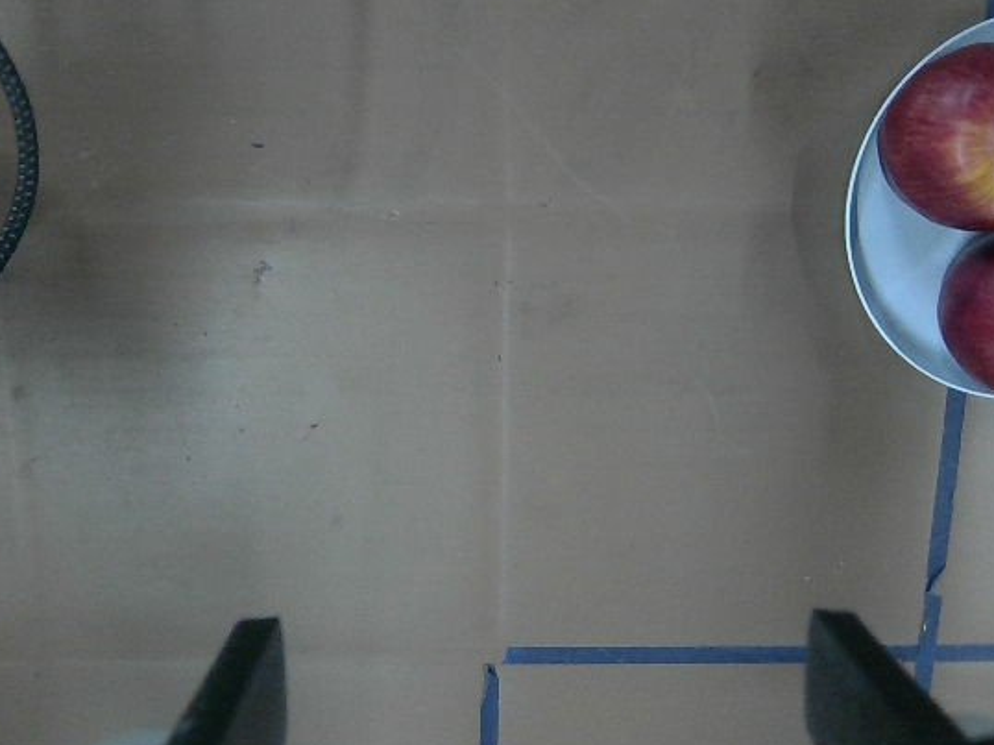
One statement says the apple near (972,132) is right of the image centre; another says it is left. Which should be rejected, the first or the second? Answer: The second
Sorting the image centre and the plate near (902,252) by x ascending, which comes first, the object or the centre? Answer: The centre
